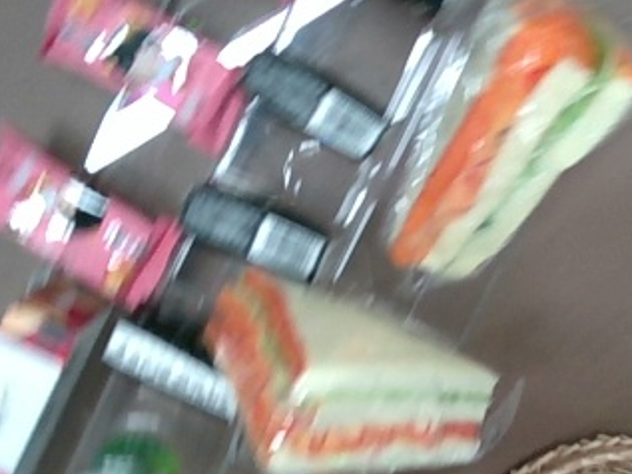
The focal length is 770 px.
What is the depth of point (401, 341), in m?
0.359
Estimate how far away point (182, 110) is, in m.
0.442
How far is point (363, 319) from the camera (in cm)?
35.7
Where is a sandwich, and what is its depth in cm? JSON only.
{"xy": [345, 391], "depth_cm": 29.7}
